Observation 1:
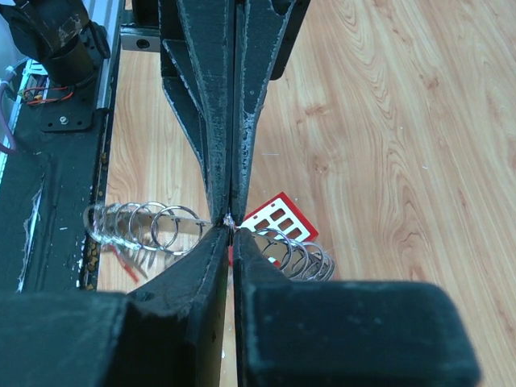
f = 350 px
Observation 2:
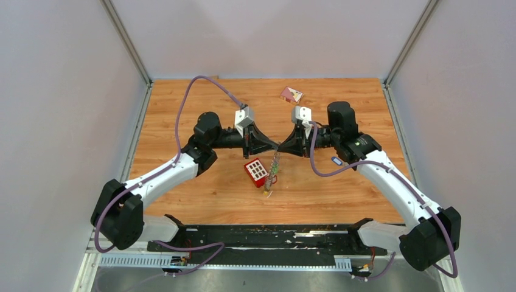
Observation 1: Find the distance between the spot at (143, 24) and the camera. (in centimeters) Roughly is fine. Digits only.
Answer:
16
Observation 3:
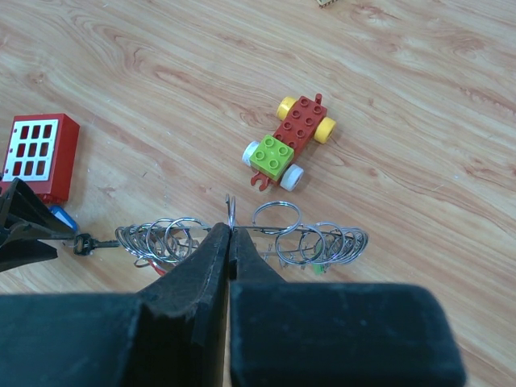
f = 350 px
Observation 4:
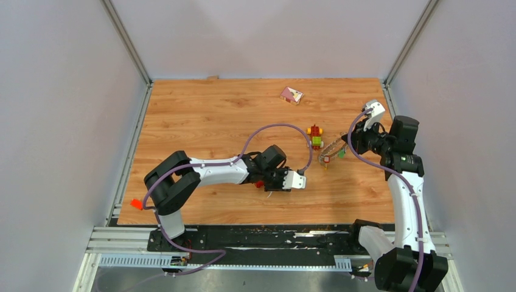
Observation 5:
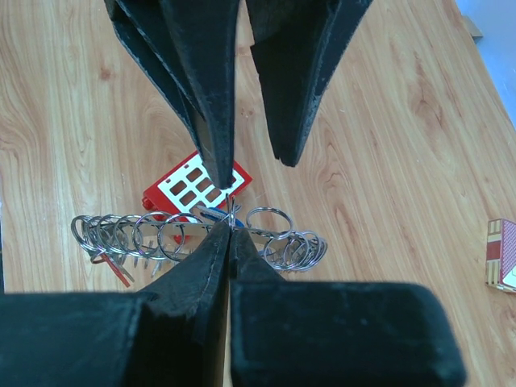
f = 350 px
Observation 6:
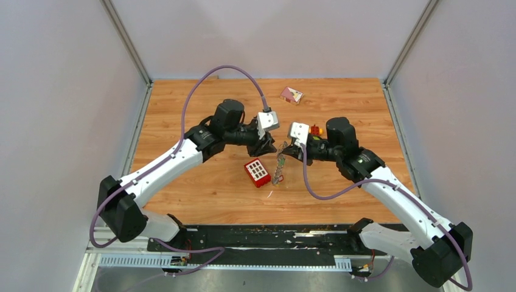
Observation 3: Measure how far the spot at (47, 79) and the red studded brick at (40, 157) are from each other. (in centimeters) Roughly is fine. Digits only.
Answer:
13
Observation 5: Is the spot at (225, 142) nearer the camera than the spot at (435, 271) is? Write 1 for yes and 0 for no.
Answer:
1
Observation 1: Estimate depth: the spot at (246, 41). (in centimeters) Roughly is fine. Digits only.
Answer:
11
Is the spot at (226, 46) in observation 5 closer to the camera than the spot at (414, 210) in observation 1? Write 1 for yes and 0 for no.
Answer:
1
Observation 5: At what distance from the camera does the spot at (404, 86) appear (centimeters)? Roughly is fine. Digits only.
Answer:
52
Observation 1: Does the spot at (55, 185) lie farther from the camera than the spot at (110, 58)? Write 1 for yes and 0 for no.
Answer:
0
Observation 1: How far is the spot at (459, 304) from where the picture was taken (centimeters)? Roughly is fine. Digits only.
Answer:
38
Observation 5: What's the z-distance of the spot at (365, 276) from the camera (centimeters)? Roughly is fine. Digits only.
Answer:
41
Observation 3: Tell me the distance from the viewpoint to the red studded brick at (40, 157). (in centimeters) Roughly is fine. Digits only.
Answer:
37
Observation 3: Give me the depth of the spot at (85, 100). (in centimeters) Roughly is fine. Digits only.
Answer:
42
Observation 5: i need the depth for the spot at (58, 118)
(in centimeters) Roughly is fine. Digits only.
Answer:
37
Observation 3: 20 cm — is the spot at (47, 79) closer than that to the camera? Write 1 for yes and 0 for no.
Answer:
0
